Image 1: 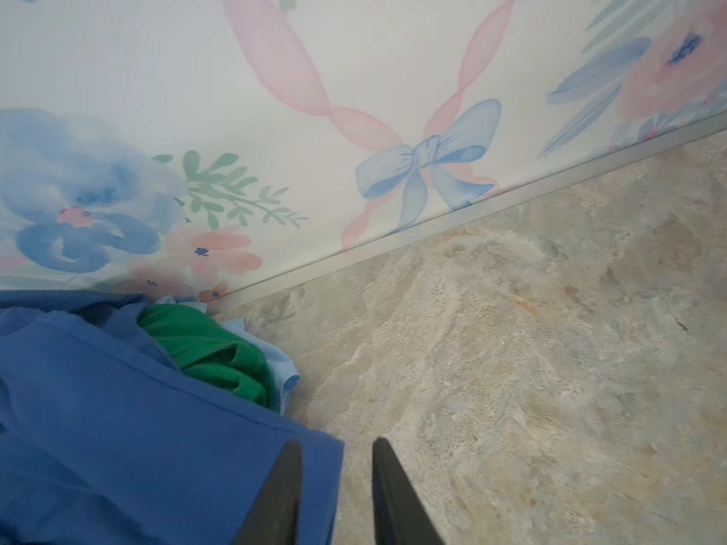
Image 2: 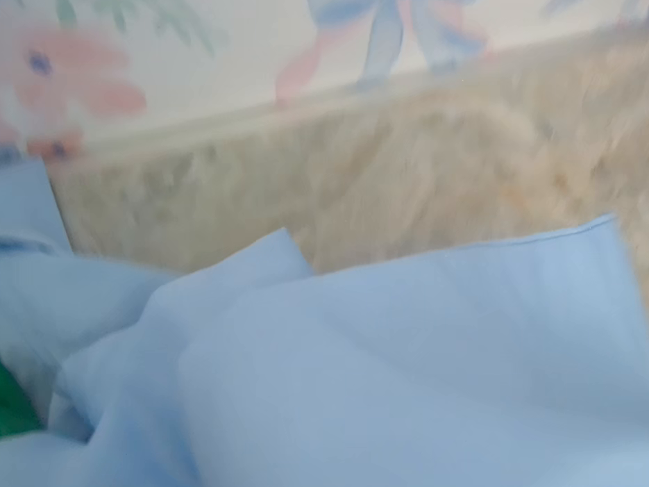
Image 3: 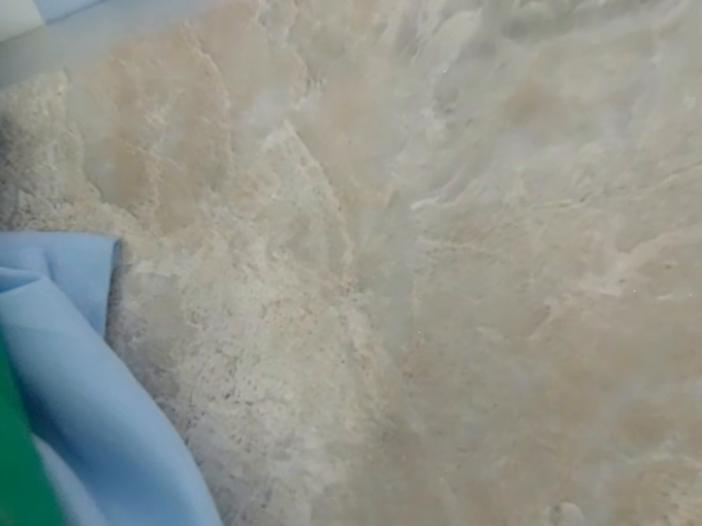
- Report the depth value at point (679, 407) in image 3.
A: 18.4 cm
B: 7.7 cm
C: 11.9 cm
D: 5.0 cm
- C
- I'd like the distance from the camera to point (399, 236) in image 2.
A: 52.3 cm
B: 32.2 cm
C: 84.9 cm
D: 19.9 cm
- B
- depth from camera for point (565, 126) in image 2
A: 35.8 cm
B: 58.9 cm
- A
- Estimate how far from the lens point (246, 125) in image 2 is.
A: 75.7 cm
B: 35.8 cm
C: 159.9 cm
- B
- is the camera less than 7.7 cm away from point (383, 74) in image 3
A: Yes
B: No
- B
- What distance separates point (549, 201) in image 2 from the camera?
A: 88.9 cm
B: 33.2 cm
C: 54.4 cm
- B
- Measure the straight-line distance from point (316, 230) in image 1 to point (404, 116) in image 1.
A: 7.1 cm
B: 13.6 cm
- B
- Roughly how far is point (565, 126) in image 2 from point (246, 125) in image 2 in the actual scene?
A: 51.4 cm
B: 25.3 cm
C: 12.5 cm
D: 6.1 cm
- B
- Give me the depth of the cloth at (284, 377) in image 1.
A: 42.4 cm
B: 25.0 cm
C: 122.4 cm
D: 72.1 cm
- B
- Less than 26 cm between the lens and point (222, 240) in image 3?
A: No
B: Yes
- B
